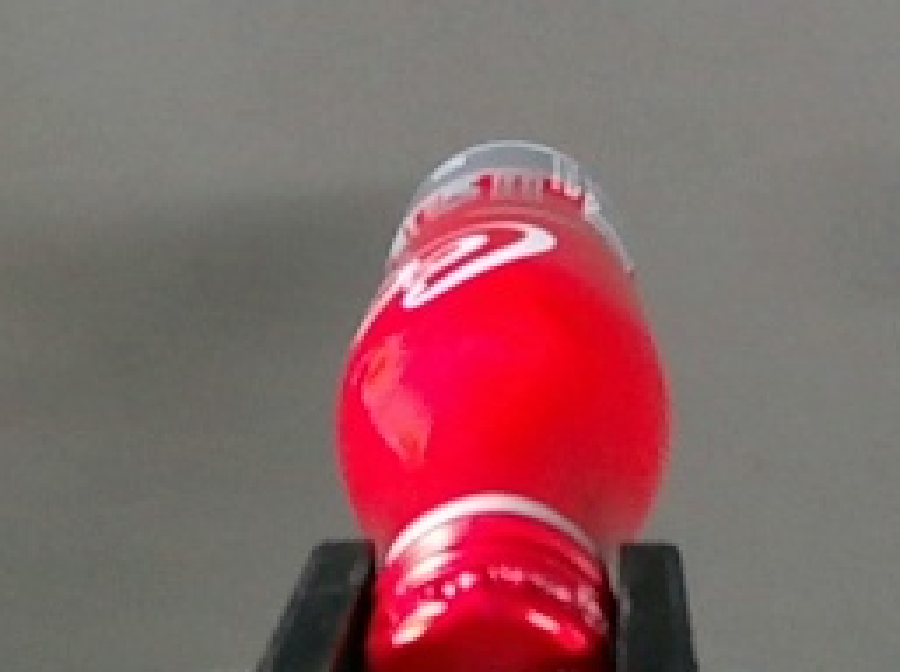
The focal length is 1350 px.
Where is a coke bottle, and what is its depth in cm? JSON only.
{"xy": [502, 407], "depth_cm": 16.7}
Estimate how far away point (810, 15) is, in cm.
48.7
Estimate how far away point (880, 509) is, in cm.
53.3
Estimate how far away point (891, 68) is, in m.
0.493
